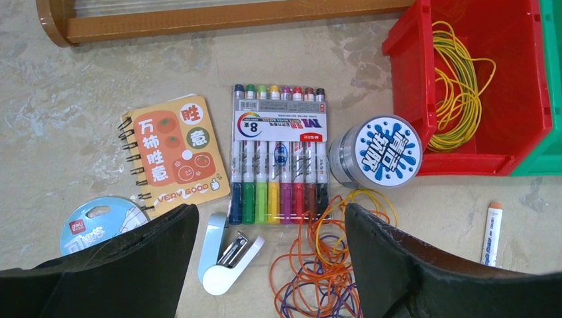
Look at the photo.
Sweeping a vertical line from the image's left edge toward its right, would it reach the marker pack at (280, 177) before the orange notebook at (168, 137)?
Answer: no
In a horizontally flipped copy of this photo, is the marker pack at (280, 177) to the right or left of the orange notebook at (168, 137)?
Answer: left
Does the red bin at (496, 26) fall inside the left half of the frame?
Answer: no
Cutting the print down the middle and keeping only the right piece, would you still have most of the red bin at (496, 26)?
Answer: yes
